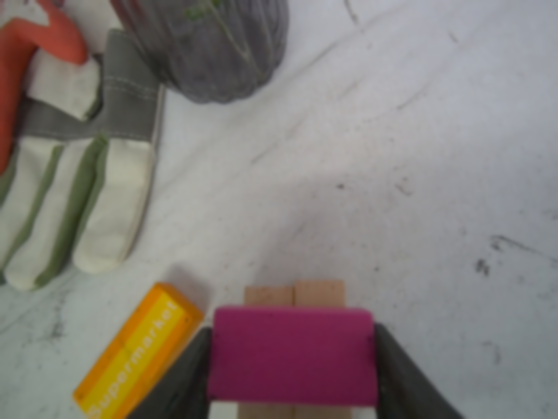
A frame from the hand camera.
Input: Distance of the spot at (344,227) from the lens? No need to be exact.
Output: 14 cm
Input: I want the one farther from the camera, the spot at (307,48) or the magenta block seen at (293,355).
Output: the spot at (307,48)
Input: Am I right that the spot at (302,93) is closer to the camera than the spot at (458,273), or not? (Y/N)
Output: N
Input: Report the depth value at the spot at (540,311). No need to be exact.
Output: 11 cm
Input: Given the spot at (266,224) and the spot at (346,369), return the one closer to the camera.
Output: the spot at (346,369)
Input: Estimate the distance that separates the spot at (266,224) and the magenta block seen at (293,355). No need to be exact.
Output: 7 cm
